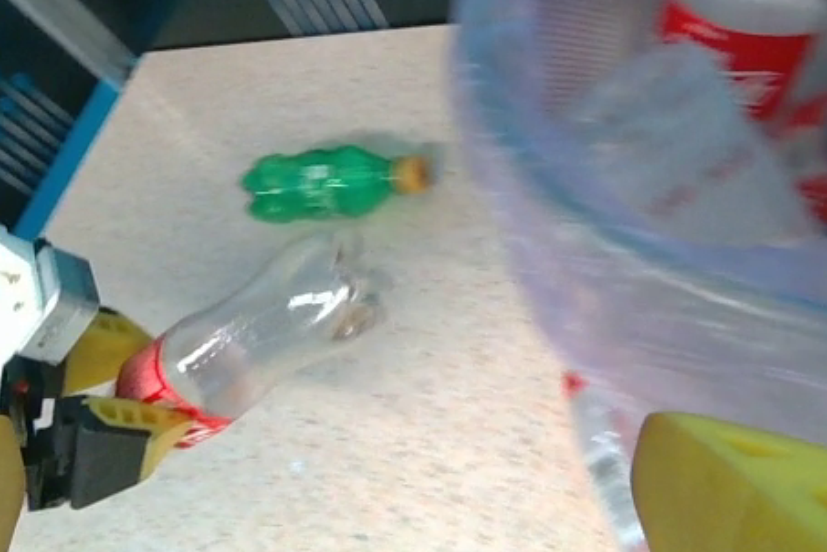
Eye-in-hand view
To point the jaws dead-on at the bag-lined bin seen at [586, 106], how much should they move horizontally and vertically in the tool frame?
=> Move the gripper 10.1 cm right and 2.1 cm down.
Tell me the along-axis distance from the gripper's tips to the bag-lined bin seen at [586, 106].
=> 18.9 cm or so.
